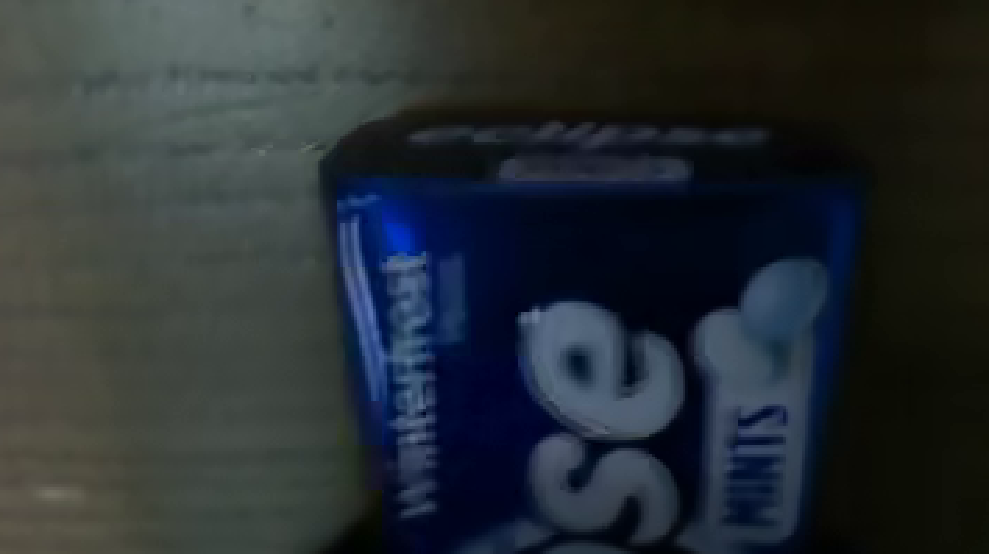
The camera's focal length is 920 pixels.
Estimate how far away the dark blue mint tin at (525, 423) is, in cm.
7.0
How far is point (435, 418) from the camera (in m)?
0.069
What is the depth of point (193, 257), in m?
0.087
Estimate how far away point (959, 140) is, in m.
0.085
